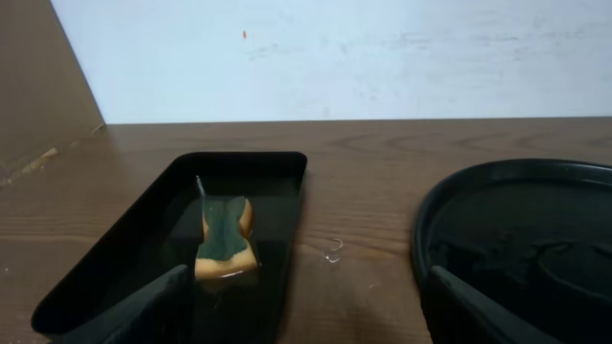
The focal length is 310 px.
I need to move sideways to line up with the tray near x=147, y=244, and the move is eighteen centimetres left.
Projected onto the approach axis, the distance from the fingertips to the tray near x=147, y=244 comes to twenty-one centimetres.
